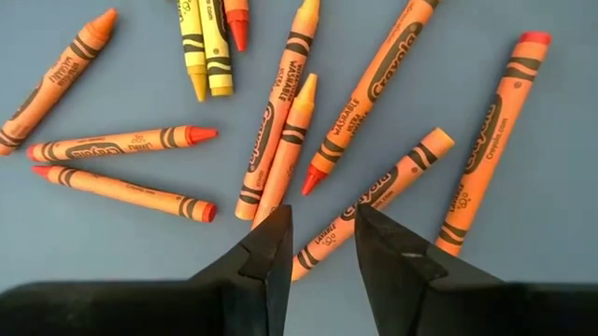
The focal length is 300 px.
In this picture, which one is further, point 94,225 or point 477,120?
point 94,225

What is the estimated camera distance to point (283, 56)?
11.1 centimetres

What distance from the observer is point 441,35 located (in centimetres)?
10.4

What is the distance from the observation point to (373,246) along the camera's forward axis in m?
0.09

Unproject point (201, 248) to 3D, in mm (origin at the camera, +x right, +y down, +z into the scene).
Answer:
(-47, 38, 143)

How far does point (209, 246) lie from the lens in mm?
142

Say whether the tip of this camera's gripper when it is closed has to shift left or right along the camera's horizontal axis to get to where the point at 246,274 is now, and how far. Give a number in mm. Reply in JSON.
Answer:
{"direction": "left", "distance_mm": 21}

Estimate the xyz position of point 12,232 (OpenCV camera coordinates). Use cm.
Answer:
(-15.8, 3.5, 16.5)

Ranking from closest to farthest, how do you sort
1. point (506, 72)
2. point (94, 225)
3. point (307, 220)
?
point (506, 72), point (307, 220), point (94, 225)

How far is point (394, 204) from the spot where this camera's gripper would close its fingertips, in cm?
3.0

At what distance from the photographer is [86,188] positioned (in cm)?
14.1

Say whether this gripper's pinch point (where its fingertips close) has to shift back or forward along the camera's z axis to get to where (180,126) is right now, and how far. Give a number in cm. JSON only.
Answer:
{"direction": "forward", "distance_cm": 2.2}

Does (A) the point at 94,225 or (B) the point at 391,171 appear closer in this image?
(B) the point at 391,171

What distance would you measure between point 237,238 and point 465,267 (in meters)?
0.10

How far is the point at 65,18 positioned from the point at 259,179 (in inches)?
4.35

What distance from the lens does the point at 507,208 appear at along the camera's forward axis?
11.3 centimetres

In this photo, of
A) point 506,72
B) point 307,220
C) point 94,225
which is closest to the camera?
point 506,72

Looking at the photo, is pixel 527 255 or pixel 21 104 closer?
pixel 527 255

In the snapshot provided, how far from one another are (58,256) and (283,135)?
14.6 centimetres

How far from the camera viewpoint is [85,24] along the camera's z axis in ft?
0.42

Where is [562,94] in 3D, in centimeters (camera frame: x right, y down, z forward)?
(8.8, -2.5, 10.1)

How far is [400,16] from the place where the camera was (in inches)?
4.04

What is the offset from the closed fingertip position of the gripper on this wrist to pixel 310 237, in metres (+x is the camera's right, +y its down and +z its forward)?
(-0.006, 0.011, 0.022)

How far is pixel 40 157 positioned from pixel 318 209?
0.13 m

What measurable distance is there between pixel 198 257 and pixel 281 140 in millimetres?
73

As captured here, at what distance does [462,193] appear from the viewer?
0.359ft

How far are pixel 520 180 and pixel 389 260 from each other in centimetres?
6.8
